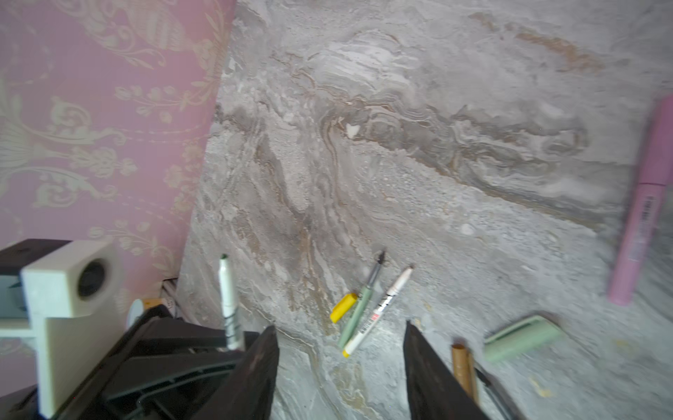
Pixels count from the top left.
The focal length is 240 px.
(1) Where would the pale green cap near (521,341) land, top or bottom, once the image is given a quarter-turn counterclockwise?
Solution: Top.
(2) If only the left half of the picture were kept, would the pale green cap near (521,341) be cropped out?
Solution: Yes.
